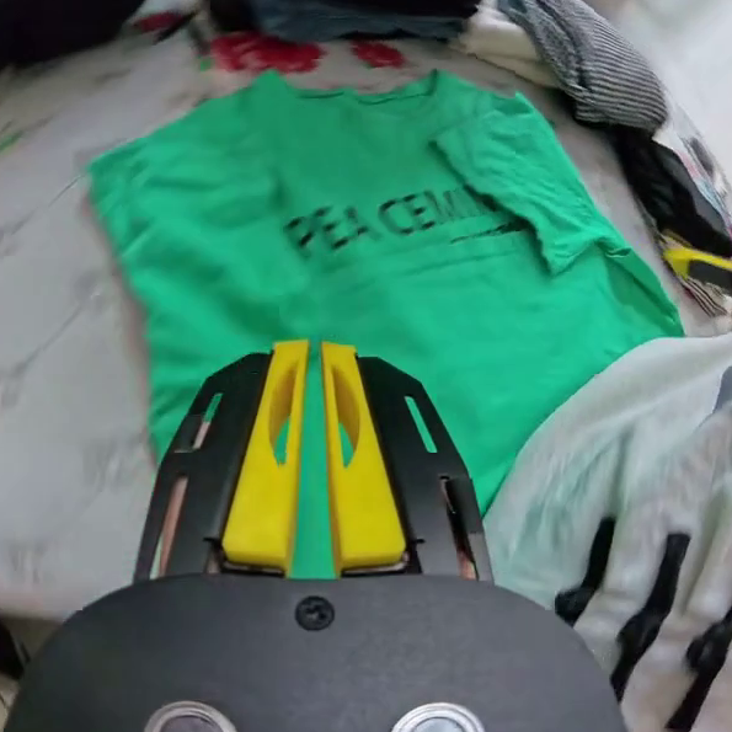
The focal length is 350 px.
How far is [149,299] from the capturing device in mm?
228

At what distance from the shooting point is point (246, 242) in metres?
0.29

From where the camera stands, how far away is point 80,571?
0.20 m

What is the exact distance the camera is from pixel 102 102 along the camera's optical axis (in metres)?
0.28

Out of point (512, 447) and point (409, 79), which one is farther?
point (409, 79)

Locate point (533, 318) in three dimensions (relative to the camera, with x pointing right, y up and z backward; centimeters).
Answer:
(19.8, 5.4, -38.4)

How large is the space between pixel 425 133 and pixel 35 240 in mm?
490

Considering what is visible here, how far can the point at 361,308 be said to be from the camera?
12.31 inches

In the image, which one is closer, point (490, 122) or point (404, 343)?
point (404, 343)

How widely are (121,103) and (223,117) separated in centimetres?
15.0

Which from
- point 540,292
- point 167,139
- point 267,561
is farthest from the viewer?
point 540,292

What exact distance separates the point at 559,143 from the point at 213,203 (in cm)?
58.7

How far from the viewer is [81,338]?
0.24m

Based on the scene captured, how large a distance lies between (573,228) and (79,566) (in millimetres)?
718

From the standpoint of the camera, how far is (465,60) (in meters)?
0.51

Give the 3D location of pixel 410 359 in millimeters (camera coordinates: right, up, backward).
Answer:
(40, 5, -315)

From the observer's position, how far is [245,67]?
350 mm

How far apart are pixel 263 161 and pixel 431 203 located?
193 mm

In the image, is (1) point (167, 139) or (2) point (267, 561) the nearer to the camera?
(2) point (267, 561)

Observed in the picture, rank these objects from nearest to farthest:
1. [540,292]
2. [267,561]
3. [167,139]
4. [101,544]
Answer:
[267,561] → [101,544] → [167,139] → [540,292]

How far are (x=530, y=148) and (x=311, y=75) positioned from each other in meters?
0.36

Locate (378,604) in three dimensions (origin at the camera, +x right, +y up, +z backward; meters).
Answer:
(0.003, -0.039, -0.050)

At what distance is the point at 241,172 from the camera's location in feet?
0.98
